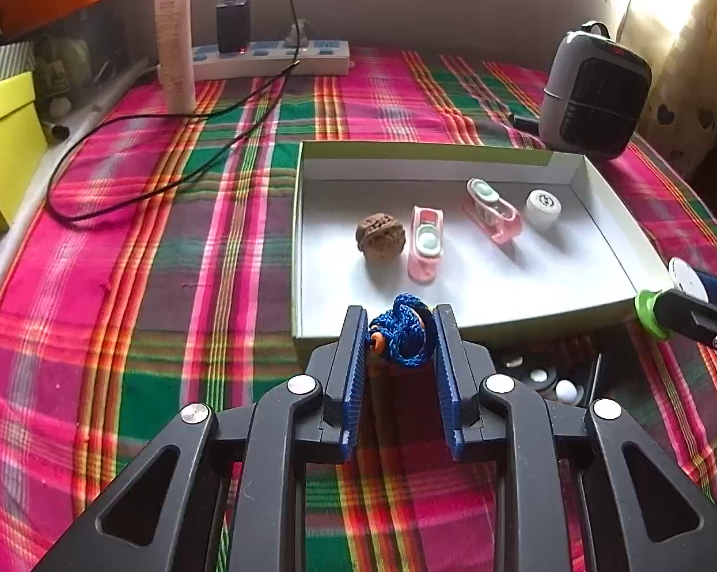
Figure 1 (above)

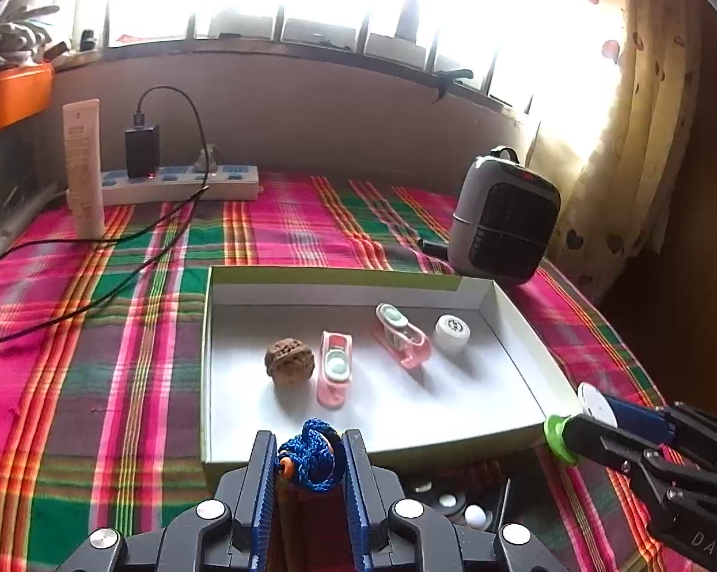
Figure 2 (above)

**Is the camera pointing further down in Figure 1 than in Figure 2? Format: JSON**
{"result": "yes"}

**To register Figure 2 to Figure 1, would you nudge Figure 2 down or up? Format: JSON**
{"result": "up"}

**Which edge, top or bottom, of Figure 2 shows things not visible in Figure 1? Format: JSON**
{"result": "top"}

